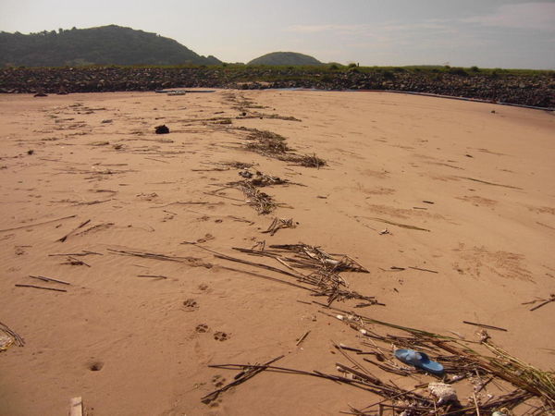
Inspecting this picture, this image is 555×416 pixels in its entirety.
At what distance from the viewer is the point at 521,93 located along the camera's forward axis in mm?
19906

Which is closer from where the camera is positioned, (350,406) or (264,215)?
(350,406)

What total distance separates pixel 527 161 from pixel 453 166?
2743 mm

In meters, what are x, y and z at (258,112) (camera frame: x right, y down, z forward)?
(-0.69, -3.48, 11.98)

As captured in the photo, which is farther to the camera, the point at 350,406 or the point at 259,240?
the point at 259,240

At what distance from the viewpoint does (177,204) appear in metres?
4.38

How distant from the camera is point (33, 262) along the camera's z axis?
3.21 meters

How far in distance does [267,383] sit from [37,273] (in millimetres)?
2404

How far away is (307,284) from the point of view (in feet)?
10.2

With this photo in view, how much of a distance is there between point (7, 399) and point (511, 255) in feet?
16.0

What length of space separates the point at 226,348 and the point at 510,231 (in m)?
4.23

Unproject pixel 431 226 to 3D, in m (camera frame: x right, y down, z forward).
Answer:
(2.08, 0.26, 4.45)

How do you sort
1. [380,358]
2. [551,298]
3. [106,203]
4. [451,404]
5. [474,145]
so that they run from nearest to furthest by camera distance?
1. [451,404]
2. [380,358]
3. [551,298]
4. [106,203]
5. [474,145]

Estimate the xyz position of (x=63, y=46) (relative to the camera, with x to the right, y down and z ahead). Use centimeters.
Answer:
(-4061, -3061, 6250)

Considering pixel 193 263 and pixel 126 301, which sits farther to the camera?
pixel 193 263

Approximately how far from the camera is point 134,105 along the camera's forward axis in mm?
13406

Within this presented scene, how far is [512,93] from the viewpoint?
20000 mm

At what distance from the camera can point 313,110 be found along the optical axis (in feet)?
44.3

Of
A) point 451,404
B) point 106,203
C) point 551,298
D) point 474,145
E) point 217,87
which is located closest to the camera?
point 451,404

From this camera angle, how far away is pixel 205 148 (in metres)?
6.86

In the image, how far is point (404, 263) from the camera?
357 cm

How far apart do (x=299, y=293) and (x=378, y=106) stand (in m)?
14.5

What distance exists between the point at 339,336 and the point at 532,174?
7.38m
